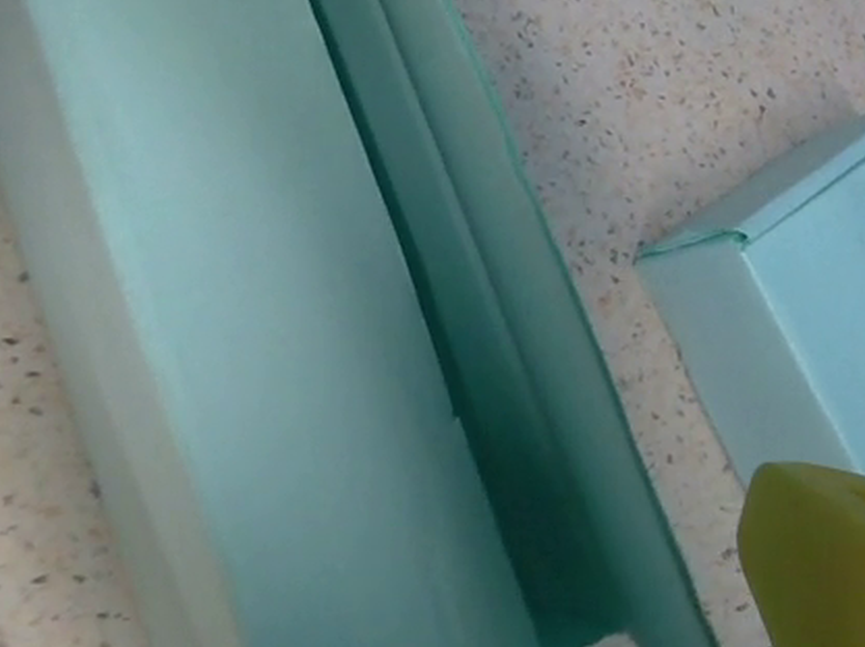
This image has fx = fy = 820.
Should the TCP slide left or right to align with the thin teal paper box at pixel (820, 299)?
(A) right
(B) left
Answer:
A
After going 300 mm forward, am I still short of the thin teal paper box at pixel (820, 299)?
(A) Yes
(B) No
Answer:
B
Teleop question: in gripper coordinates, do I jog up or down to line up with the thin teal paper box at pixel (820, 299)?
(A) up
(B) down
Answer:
B
